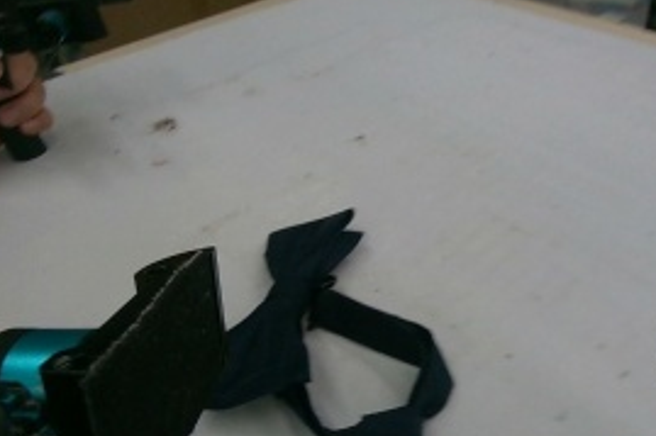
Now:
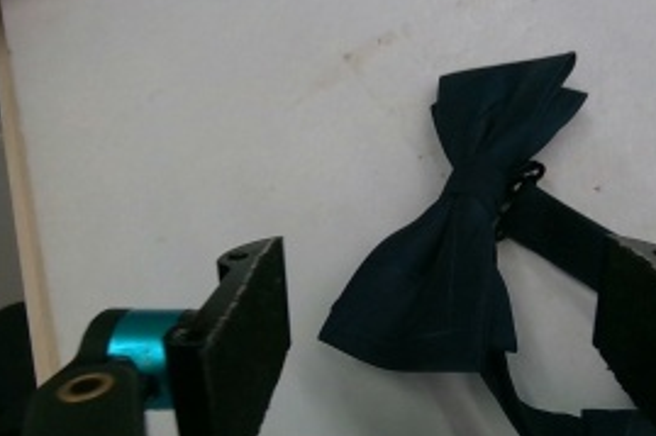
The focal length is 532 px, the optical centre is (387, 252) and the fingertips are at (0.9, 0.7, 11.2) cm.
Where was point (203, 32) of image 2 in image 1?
[92, 222]
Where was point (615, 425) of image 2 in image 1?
[388, 419]
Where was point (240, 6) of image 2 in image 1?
[123, 202]
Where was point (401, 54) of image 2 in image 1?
[243, 224]
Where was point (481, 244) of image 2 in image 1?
[287, 321]
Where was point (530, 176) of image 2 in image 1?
[327, 284]
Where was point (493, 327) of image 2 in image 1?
[296, 369]
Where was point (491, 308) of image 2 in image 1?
[296, 360]
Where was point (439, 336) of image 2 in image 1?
[259, 380]
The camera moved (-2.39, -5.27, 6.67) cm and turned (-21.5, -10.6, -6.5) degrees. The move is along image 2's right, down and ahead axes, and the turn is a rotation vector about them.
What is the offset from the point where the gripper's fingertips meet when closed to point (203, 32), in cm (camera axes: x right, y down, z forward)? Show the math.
Match in image 1: (92, 222)
Lens distortion: small
Without the rotation = (92, 222) rotated by (21.5, 10.6, 6.5) degrees = (204, -11)
Parallax in y = -11 - 32 = -43 px
Pixels from centre = -11 - 252 = -263 px
Depth = (focal length · move down - pixels from centre · move ahead) / parallax = (532 · (-5.27) - (-263) · 6.67) / (-43) = (-2803.64 - (-1754.21)) / (-43) = -1049.43 / (-43) = 24.4 cm
Right of the camera = (x - centre x) · depth / focal length = (203 - 387) · 24.4 / 532 = -8.4 cm
Down from the camera = (y - centre y) · depth / focal length = (32 - 252) · 24.4 / 532 = -10.1 cm
From the fingertips = (right, down, depth) - fingertips = (-8.4, -10.1, 24.4) - (0.9, 0.7, 11.2) = (-9.3, -10.8, 13.2) cm
Is that point where the fingertips would close? no
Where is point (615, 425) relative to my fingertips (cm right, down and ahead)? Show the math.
Match in image 1: (388, 419)
Lens distortion: small
Without the rotation = (388, 419) rotated by (21.5, 10.6, 6.5) degrees = (479, 220)
Parallax in y = 220 - 425 = -205 px
Pixels from centre = 220 - 252 = -32 px
Depth = (focal length · move down - pixels from centre · move ahead) / parallax = (532 · (-5.27) - (-32) · 6.67) / (-205) = (-2803.64 - (-213.44)) / (-205) = -2590.2 / (-205) = 12.6 cm
Right of the camera = (x - centre x) · depth / focal length = (615 - 387) · 12.6 / 532 = 5.4 cm
Down from the camera = (y - centre y) · depth / focal length = (425 - 252) · 12.6 / 532 = 4.1 cm
From the fingertips = (right, down, depth) - fingertips = (5.4, 4.1, 12.6) - (0.9, 0.7, 11.2) = (4.5, 3.4, 1.4) cm
Is that point where the fingertips would close? no
